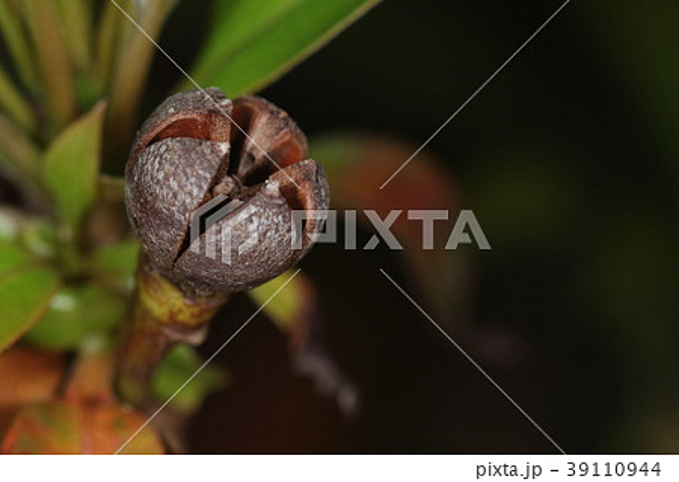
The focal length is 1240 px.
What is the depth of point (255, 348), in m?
0.182
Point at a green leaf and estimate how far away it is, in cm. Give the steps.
Position in the image: (74, 166)
Opposite edges: (64, 219), (98, 103)
Apparent size = √((98 - 64)² + (219 - 103)²) = 121 px
Physical size ≈ 1.3 cm
Distance from the camera = focal length · physical size / apparent size = 1240 · 1.3 / 121 = 13.3 cm
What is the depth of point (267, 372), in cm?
18.1
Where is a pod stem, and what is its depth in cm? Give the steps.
Position in the image: (157, 330)
Opposite edges: (124, 399), (178, 289)
Apparent size = √((178 - 124)² + (399 - 289)²) = 123 px
Physical size ≈ 1.3 cm
Distance from the camera = focal length · physical size / apparent size = 1240 · 1.3 / 123 = 13.1 cm
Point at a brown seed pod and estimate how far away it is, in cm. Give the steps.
Position in the image: (222, 191)
Opposite edges: (195, 91), (248, 287)
Apparent size = √((248 - 195)² + (287 - 91)²) = 203 px
Physical size ≈ 1.8 cm
Distance from the camera = focal length · physical size / apparent size = 1240 · 1.8 / 203 = 11.0 cm
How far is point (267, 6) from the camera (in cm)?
14.9
